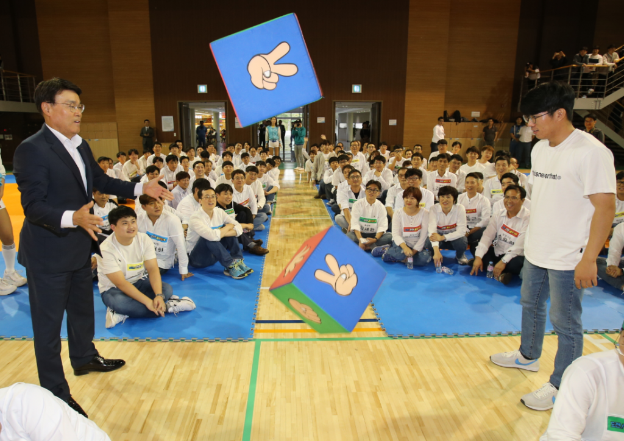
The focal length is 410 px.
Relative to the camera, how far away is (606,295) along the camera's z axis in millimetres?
4453

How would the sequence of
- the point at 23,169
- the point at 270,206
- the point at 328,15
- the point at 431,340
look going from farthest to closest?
the point at 328,15, the point at 270,206, the point at 431,340, the point at 23,169

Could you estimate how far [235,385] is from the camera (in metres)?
2.86

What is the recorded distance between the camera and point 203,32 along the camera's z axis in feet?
49.3

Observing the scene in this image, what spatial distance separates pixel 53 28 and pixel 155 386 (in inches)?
671

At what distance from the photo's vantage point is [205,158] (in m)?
8.80

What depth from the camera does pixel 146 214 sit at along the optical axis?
4.76 m

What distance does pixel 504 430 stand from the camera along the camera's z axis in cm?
244

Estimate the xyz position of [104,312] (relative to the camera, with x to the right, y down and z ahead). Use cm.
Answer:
(-201, 89, 400)

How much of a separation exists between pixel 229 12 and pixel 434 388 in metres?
15.4

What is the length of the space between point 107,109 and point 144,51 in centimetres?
265

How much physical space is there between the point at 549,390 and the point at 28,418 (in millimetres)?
2771

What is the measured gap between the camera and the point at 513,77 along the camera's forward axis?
52.0 ft

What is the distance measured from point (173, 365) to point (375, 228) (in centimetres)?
365

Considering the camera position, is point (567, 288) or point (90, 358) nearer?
point (567, 288)

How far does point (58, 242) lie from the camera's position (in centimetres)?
239

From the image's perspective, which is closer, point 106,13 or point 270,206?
point 270,206

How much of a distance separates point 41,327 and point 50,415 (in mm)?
1373

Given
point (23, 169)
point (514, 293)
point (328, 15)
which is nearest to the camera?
point (23, 169)

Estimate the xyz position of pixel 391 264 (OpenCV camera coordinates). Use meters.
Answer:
(1.06, 0.58, 5.50)

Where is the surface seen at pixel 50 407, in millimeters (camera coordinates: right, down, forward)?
(-830, 596, 1315)

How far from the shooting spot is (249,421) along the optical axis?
8.24 feet
